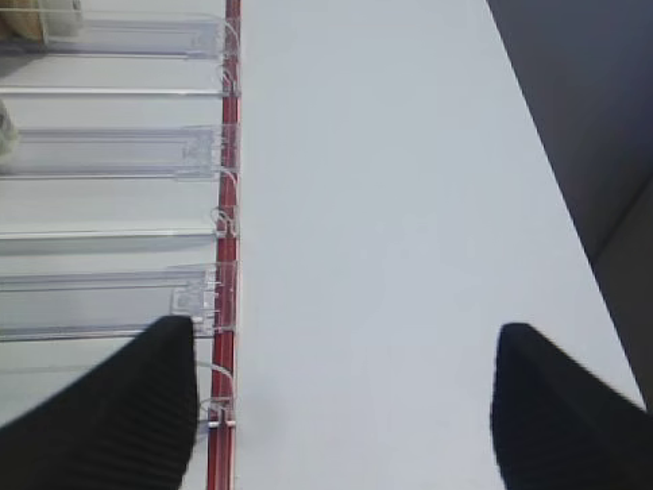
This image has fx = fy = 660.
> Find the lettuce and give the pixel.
The camera can't see the lettuce from here.
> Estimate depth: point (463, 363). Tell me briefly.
From the lens, point (463, 363) is about 32.3 cm away.
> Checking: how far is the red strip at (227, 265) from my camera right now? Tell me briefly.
The red strip at (227, 265) is at a depth of 34.9 cm.
